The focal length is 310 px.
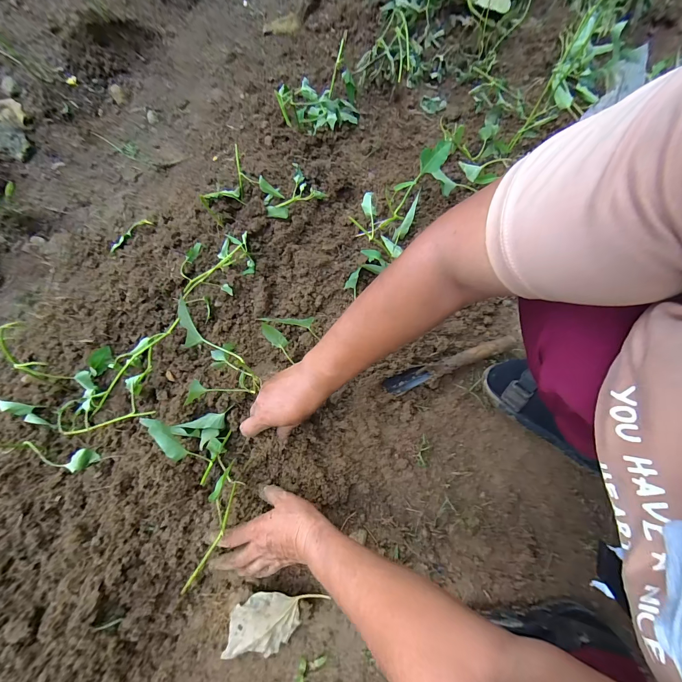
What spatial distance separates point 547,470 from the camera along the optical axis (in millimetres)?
515

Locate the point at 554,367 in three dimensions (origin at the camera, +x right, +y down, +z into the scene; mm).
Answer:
(180, 22, 262)

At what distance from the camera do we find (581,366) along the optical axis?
0.791 ft

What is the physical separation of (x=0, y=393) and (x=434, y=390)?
76.9 centimetres

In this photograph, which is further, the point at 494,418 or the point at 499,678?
the point at 494,418

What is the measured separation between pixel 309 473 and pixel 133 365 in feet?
1.159

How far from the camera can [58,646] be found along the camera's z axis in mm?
400

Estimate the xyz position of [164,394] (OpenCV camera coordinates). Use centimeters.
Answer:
(-28.1, 8.5, 49.5)

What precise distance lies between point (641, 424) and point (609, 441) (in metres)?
0.028

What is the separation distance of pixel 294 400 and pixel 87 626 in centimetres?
37.0

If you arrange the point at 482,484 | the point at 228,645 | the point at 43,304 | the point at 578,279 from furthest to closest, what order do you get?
the point at 43,304
the point at 482,484
the point at 228,645
the point at 578,279

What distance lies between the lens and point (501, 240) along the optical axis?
0.212 metres

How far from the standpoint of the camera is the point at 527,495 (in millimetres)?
504

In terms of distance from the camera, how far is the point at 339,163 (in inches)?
25.32

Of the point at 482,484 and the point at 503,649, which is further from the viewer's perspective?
the point at 482,484

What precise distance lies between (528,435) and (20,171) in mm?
1286

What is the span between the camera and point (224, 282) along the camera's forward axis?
0.548 meters

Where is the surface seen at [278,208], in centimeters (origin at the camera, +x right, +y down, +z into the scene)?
(-11.8, -25.1, 58.6)

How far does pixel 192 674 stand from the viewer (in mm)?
414

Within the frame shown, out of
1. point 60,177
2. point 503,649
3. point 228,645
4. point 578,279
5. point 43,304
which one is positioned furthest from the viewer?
point 60,177

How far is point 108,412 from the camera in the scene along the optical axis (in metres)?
0.509

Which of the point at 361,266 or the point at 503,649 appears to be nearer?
the point at 503,649

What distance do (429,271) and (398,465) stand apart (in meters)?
0.346
